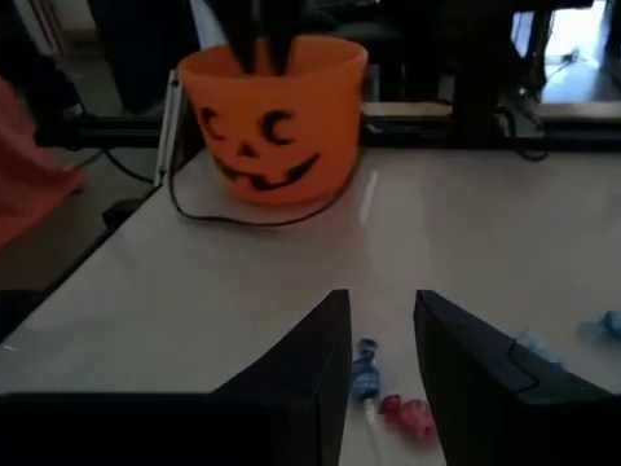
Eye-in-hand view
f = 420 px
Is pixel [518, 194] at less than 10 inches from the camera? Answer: no
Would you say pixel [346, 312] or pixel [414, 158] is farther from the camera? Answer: pixel [414, 158]
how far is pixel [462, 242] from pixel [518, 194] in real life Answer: about 4.2 inches
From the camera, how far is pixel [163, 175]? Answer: about 20.6 inches
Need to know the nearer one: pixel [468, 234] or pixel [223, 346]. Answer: pixel [223, 346]
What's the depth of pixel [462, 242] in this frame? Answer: about 14.1 inches
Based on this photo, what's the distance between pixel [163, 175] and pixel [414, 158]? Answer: about 12.0 inches
